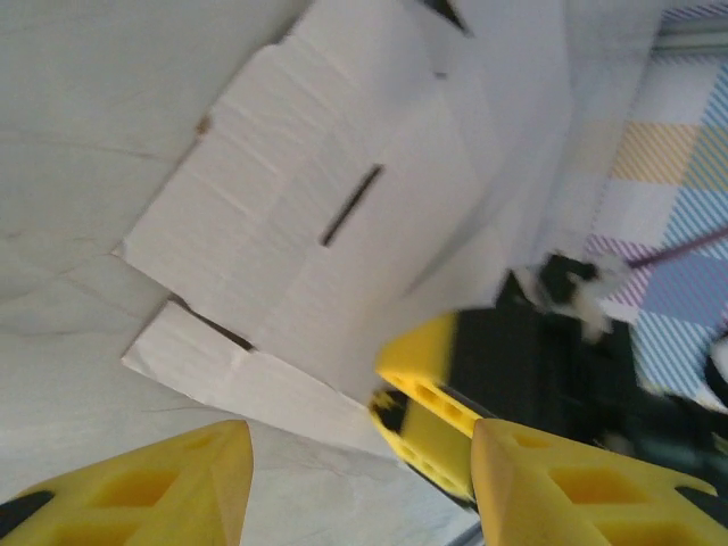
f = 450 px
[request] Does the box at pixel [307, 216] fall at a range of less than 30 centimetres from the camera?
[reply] Yes.
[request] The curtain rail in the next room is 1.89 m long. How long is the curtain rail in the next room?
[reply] 1.89 m
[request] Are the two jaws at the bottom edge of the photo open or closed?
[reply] The gripper is open, with a gap between its jaws.
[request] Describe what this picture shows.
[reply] A pale piece of cardboard with a dark slot lies on a light floor, with yellow gripper fingers at the bottom, a yellow-and-black device on the right and a colourful patterned cloth at the right edge.
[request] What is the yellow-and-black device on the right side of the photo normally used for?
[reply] Gripping and picking up objects
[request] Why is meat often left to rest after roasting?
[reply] Resting lets the juices settle back through the meat so it stays moist when cut.
